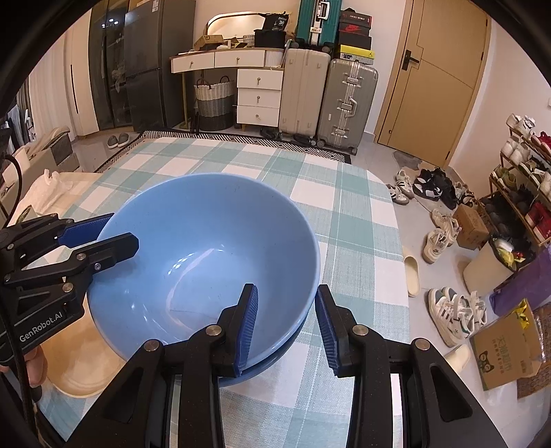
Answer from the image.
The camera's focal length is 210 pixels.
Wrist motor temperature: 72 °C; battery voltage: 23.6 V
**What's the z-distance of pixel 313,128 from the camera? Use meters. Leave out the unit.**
1.68

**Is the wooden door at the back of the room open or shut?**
Shut

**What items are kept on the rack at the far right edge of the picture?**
Shoes

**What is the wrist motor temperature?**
72 °C

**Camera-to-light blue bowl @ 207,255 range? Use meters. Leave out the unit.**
0.22

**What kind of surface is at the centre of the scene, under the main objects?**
It is a table covered with a pale checked cloth.

